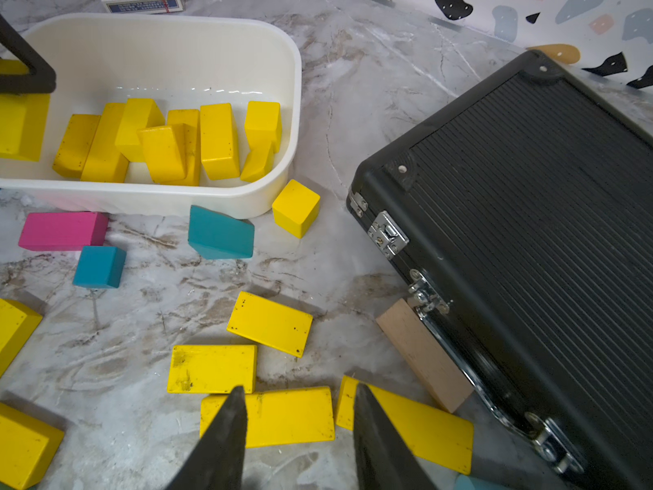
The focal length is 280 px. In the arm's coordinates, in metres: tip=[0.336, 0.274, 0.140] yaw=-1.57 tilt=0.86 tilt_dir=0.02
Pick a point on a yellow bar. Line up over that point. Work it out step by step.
Yellow bar: pixel (288, 415)
Spot straight below the gripper: (304, 383)
Offset right in the image ≈ -0.011 m
Offset up in the image ≈ -0.019 m
Image right, in the arm's axes = (cos(yaw), sin(yaw)) = (cos(-1.57), sin(-1.57)) = (0.001, -1.000)
Image up, in the arm's axes = (-sin(yaw), cos(yaw)) = (1.000, 0.001)
Move = offset right × image right + offset up × image up = -0.011 × (0.001, -1.000) + (-0.019) × (1.000, 0.001) = (-0.019, 0.011) m
Target = tip + move = (0.336, 0.274) + (-0.019, 0.011) = (0.317, 0.285) m
Length of the move = √((-0.019)² + 0.011²) = 0.022 m
Lined up before the move (within 0.02 m)? 0.022 ≥ 0.02, so no
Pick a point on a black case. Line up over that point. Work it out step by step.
Black case: pixel (528, 208)
Spot straight below the gripper: (304, 383)
Offset right in the image ≈ 0.152 m
Offset up in the image ≈ 0.104 m
Image right, in the arm's axes = (cos(yaw), sin(yaw)) = (cos(-1.57), sin(-1.57)) = (0.001, -1.000)
Image up, in the arm's axes = (-sin(yaw), cos(yaw)) = (1.000, 0.001)
Move = offset right × image right + offset up × image up = 0.152 × (0.001, -1.000) + 0.104 × (1.000, 0.001) = (0.104, -0.152) m
Target = tip + move = (0.336, 0.274) + (0.104, -0.152) = (0.440, 0.122) m
Length of the move = √(0.104² + (-0.152)²) = 0.184 m
Lined up before the move (within 0.02 m)? 0.184 ≥ 0.02, so no
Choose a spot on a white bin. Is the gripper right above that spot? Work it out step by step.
White bin: pixel (185, 62)
Spot straight below the gripper: (304, 383)
Offset right in the image ≈ -0.118 m
Offset up in the image ≈ 0.266 m
Image right, in the arm's axes = (cos(yaw), sin(yaw)) = (cos(-1.57), sin(-1.57)) = (0.001, -1.000)
Image up, in the arm's axes = (-sin(yaw), cos(yaw)) = (1.000, 0.001)
Move = offset right × image right + offset up × image up = -0.118 × (0.001, -1.000) + 0.266 × (1.000, 0.001) = (0.266, 0.118) m
Target = tip + move = (0.336, 0.274) + (0.266, 0.118) = (0.602, 0.392) m
Length of the move = √(0.266² + 0.118²) = 0.291 m
Lined up (within 0.02 m)? 0.291 ≥ 0.02, so no
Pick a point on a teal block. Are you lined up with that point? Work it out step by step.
Teal block: pixel (220, 237)
Spot straight below the gripper: (304, 383)
Offset right in the image ≈ -0.068 m
Offset up in the image ≈ 0.099 m
Image right, in the arm's axes = (cos(yaw), sin(yaw)) = (cos(-1.57), sin(-1.57)) = (0.001, -1.000)
Image up, in the arm's axes = (-sin(yaw), cos(yaw)) = (1.000, 0.001)
Move = offset right × image right + offset up × image up = -0.068 × (0.001, -1.000) + 0.099 × (1.000, 0.001) = (0.099, 0.068) m
Target = tip + move = (0.336, 0.274) + (0.099, 0.068) = (0.435, 0.342) m
Length of the move = √(0.099² + 0.068²) = 0.120 m
Lined up (within 0.02 m)? 0.120 ≥ 0.02, so no
